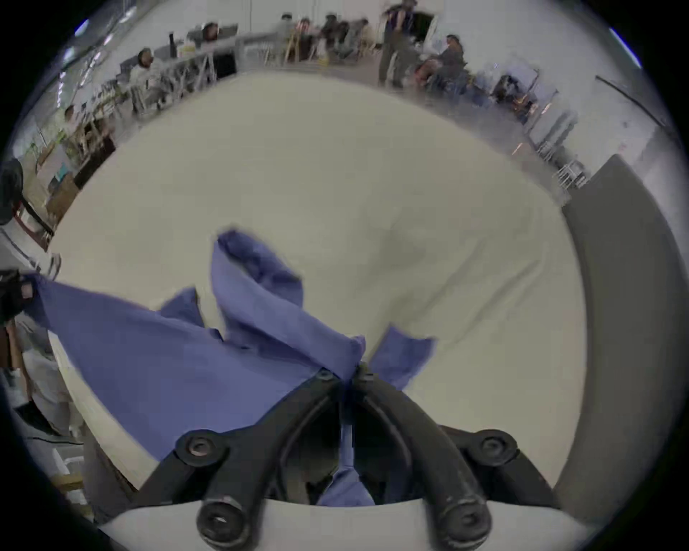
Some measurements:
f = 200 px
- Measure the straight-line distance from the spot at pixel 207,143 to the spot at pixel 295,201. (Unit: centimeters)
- ~35.9cm
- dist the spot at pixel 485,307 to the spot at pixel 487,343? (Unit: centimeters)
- ~6.3cm
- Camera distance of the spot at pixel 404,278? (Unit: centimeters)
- ~30.4cm
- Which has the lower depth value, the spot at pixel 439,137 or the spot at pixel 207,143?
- The spot at pixel 207,143
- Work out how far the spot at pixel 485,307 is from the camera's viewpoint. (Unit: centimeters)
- ~30.4cm
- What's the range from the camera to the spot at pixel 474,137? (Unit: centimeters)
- ~64.0cm
